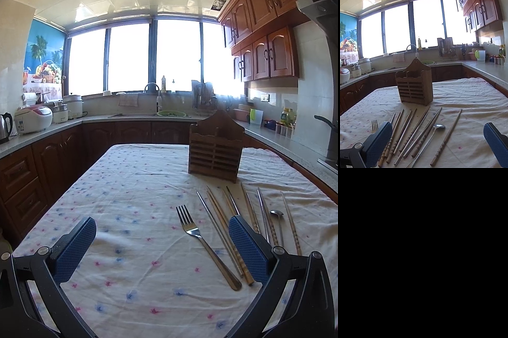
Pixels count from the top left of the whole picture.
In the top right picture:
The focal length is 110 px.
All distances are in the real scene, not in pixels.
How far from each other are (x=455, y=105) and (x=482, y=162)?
25.5 centimetres

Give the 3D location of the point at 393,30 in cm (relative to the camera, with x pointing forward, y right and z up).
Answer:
(212.1, -69.2, 115.2)

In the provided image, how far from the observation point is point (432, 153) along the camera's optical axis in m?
0.196

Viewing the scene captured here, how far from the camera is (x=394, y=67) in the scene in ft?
6.810

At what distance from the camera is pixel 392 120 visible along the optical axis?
0.346 meters

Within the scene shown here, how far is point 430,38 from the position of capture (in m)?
2.056

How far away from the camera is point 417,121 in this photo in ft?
1.083

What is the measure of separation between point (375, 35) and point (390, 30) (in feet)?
1.326

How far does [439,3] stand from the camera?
1.844 m

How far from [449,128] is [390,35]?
2371 mm

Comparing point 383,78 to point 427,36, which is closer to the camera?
point 383,78

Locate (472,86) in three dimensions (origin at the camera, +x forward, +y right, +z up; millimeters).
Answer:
(559, 267, -12)

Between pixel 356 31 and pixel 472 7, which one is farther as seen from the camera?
pixel 356 31

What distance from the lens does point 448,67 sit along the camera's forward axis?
1.439 metres

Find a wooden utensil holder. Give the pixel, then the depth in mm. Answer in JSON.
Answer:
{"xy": [415, 84], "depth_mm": 424}

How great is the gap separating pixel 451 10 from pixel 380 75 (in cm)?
185.7

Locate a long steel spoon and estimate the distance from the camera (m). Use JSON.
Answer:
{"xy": [426, 145], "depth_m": 0.222}

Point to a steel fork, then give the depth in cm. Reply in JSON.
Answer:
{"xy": [374, 125], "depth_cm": 32.3}

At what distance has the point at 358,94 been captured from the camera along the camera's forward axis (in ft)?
4.351

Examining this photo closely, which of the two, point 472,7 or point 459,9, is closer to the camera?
point 472,7
